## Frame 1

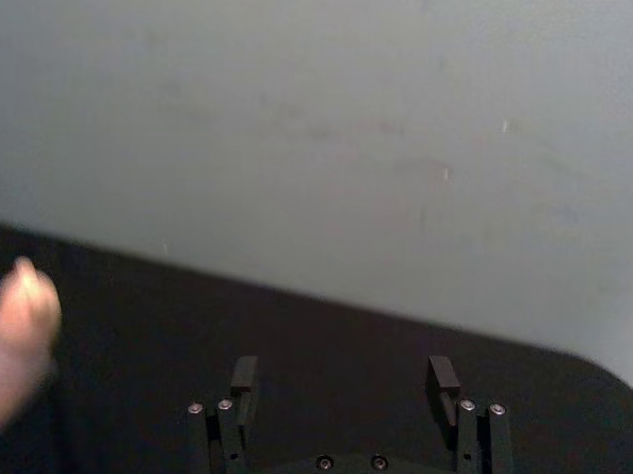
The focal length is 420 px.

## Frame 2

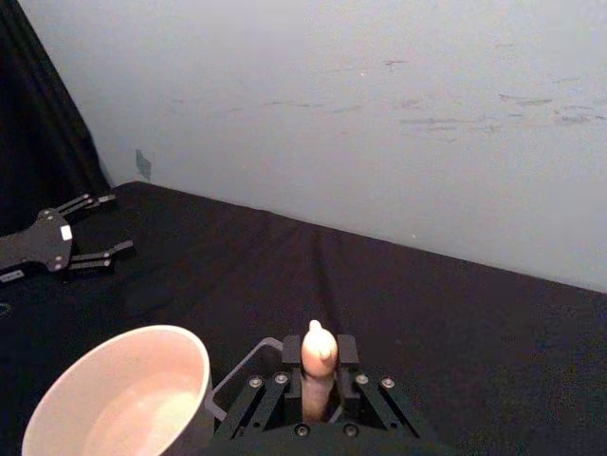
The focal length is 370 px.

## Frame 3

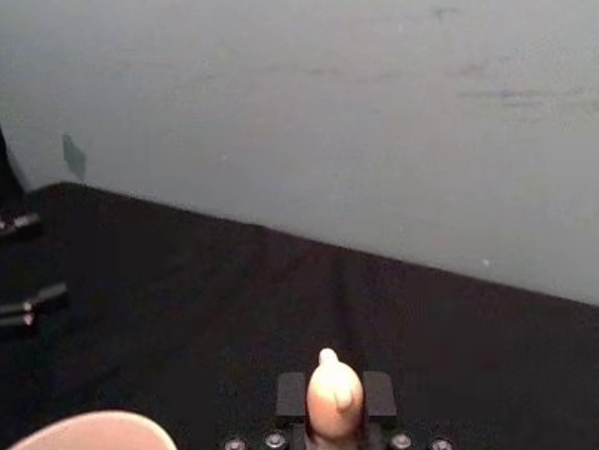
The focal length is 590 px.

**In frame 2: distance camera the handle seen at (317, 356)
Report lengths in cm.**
About 14.7 centimeters from the camera.

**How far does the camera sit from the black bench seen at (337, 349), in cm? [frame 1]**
Around 36.9 centimeters.

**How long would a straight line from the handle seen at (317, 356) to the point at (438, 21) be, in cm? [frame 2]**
Approximately 31.4 centimeters.

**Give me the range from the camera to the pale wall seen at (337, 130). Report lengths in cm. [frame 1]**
Close to 37.2 centimeters.

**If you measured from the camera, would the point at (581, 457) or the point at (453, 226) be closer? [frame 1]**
The point at (581, 457), by the look of it.

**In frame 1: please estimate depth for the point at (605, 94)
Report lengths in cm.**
The point at (605, 94) sits about 32.9 centimeters away.

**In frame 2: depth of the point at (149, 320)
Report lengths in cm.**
Roughly 44.7 centimeters.

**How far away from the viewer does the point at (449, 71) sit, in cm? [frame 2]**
Looks like 34.2 centimeters.

